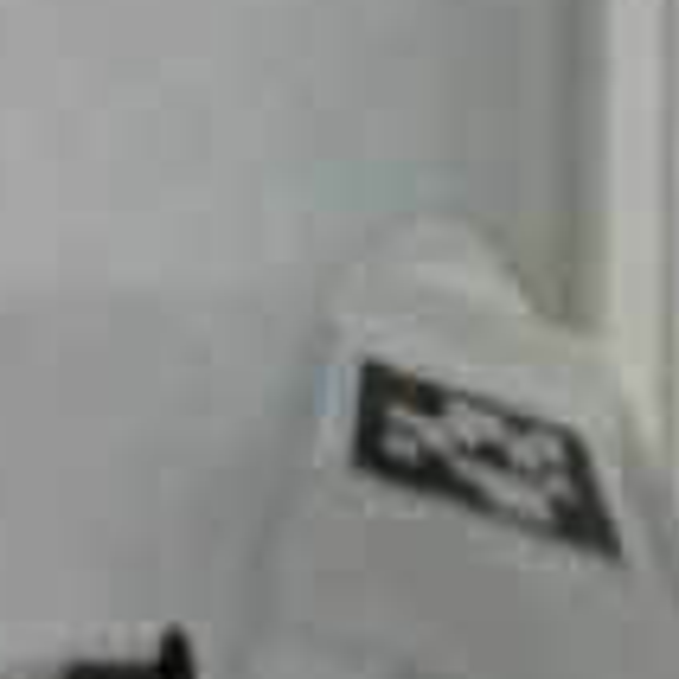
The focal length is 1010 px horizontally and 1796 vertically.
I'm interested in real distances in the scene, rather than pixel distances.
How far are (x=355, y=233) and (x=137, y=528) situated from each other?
0.126 ft

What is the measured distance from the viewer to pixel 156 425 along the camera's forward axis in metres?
0.145

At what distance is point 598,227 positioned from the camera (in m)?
0.118

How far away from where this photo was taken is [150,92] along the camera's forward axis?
0.460 ft

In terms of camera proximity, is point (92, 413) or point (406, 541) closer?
point (406, 541)

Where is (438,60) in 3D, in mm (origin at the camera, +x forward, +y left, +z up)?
(138, -14, 22)

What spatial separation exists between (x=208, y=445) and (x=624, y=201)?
63 millimetres

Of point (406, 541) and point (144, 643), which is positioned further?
point (144, 643)

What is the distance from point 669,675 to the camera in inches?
2.83

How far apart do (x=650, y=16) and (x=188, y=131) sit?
0.063 meters

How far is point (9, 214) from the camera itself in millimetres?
142

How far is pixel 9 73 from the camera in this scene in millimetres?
140

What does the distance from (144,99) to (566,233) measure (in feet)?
0.193

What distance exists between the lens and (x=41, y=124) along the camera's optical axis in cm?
14.1

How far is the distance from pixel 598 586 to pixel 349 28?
0.241 feet

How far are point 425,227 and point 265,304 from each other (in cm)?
2.3

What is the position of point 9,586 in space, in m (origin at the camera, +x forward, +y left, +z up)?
(0.148, 0.046, -0.019)

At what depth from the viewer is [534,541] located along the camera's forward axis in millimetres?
80

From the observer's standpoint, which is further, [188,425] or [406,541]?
[188,425]

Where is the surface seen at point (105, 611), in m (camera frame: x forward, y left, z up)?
(0.148, 0.033, -0.021)

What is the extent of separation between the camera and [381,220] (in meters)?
0.141
